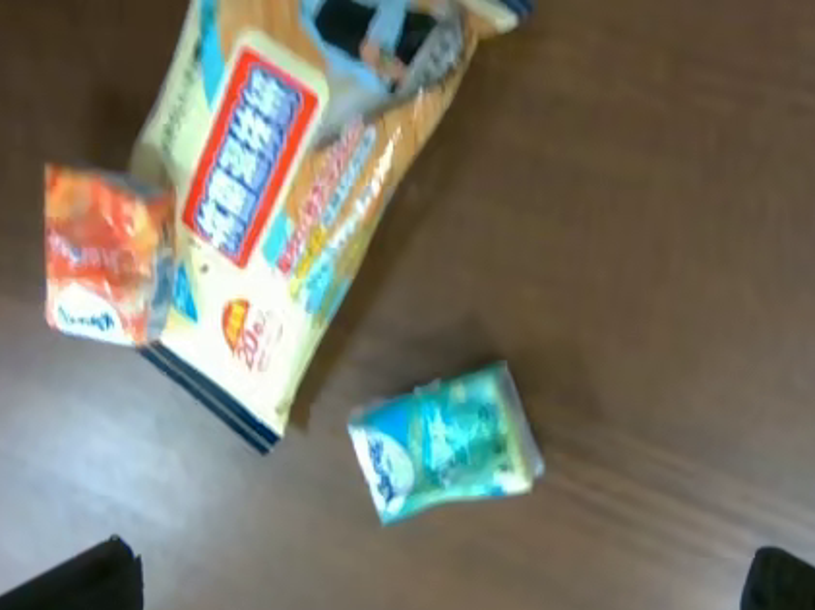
distance, fingertips to the teal packet ... 16.8 centimetres
